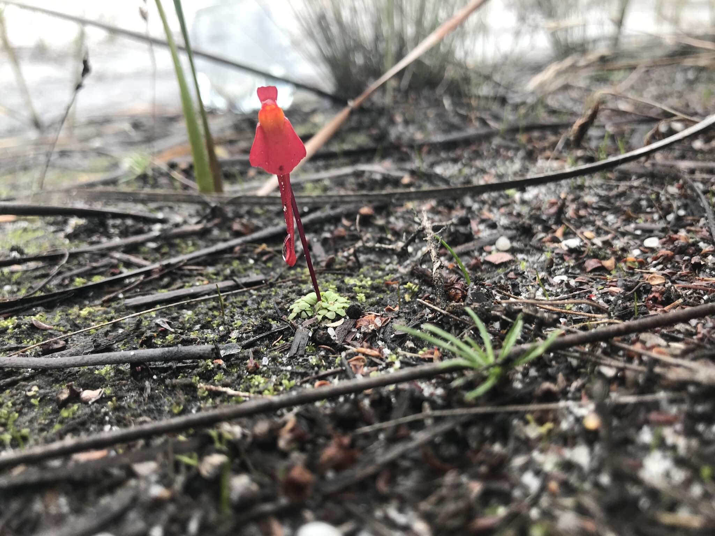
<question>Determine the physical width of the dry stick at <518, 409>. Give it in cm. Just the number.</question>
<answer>0.1</answer>
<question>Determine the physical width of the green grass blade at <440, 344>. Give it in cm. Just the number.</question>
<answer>0.1</answer>
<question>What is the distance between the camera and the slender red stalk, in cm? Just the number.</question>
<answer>9.2</answer>
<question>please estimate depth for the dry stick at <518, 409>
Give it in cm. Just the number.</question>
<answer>6.9</answer>
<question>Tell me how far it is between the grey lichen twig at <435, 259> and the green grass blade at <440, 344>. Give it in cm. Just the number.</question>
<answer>2.3</answer>
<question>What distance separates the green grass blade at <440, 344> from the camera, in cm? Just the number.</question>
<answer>7.4</answer>
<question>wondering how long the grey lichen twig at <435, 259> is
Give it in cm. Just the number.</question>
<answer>1.6</answer>
